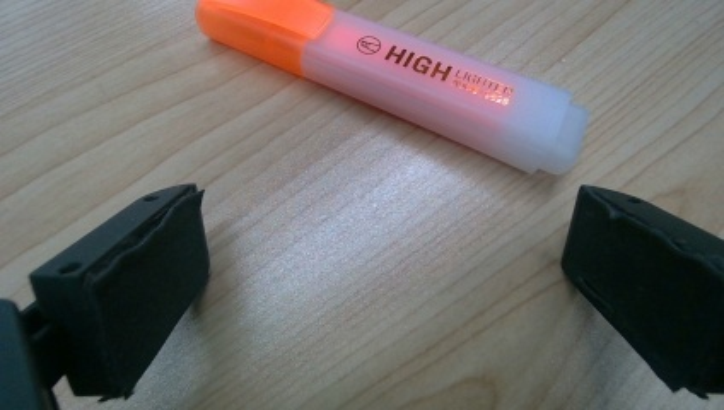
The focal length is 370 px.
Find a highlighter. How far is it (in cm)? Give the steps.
Pixel: (402, 81)
Edges: (377, 106), (404, 34)
Size in the image = sqrt((404 - 377)^2 + (106 - 34)^2) = 77 px
Real size ≈ 2.3 cm
Distance = focal length * real size / size in the image = 370 * 2.3 / 77 = 11.1 cm
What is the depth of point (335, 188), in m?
0.104
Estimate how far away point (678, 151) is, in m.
0.110
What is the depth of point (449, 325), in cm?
9.0
